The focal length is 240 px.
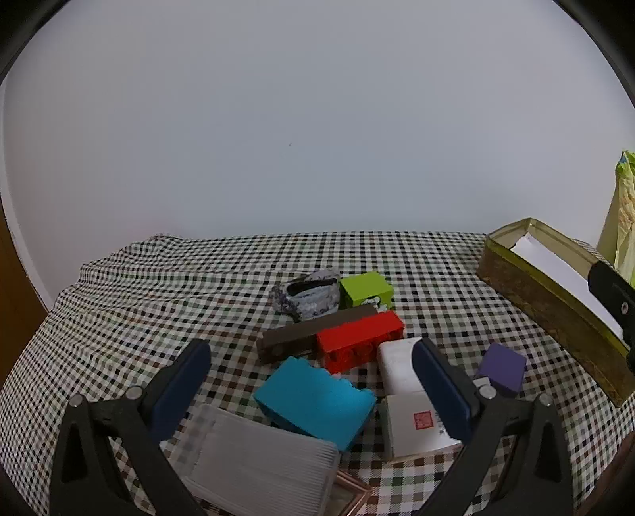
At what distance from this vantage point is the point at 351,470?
108mm

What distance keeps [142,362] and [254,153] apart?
1.075ft

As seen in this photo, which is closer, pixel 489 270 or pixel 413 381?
pixel 413 381

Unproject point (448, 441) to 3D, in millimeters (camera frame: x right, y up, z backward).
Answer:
(75, -94, -93)

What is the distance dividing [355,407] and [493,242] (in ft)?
0.79

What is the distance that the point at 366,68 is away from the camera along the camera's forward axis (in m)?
0.25

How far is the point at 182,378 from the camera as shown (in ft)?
0.25

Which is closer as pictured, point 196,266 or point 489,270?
point 489,270

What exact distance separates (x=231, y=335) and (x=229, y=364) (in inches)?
1.29

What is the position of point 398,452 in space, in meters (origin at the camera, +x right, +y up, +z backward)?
(0.045, -0.095, -0.096)

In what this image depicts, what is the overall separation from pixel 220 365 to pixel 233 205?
0.29 metres

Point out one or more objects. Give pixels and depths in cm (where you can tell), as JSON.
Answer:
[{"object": "dark brown bar", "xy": [314, 332], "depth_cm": 18.1}, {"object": "ribbed clear case", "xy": [258, 457]}, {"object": "green box", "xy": [365, 290], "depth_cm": 20.5}, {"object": "purple cube", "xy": [502, 367], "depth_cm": 12.8}, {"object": "gold tin", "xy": [556, 314]}, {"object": "patterned pouch", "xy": [306, 296], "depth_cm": 21.3}]

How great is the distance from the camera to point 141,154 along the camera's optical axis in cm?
35.2

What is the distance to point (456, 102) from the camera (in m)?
0.25

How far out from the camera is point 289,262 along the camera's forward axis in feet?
1.02

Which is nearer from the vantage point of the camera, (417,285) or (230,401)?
(230,401)

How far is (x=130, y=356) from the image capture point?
0.614ft

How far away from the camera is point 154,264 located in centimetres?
34.1
